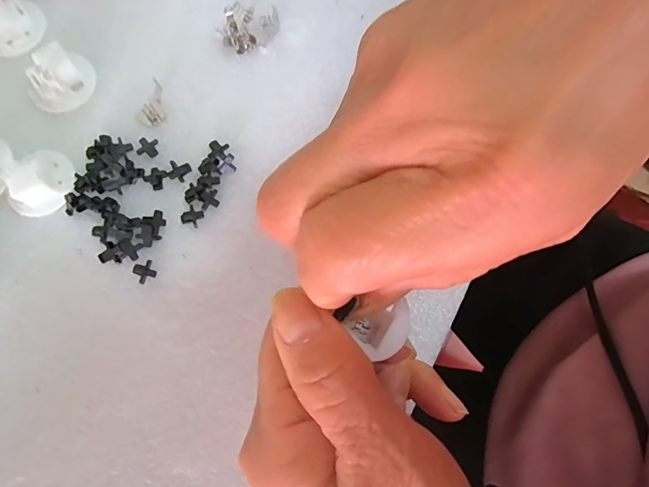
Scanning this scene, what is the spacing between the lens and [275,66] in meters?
0.216

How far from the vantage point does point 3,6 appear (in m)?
0.212

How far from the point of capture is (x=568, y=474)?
0.249m

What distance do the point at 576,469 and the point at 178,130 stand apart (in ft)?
0.940

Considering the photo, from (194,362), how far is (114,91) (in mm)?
139

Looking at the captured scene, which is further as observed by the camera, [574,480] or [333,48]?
[574,480]

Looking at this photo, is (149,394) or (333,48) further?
(333,48)

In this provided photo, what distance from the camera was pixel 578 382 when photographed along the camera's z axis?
26.8 cm

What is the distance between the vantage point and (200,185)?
199 mm

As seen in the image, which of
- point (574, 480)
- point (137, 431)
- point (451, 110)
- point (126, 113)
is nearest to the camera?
point (451, 110)

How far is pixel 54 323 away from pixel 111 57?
0.134 metres

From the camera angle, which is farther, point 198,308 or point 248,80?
point 248,80

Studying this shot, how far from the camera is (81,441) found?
182 millimetres

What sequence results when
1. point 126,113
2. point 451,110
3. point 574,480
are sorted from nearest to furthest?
point 451,110 → point 126,113 → point 574,480

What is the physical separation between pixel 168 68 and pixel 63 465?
0.187 m

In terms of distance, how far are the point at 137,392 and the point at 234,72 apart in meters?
0.157

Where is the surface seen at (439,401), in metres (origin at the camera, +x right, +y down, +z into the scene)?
(0.042, 0.057, 0.157)

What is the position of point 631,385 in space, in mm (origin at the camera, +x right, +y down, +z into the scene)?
(180, 83, 252)

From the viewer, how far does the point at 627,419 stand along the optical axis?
243mm

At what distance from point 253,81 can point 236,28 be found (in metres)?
0.027

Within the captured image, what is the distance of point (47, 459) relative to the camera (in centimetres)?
18.1

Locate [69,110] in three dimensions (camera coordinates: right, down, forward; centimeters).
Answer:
(-12.6, -6.6, 21.3)

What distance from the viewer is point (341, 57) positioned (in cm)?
21.7
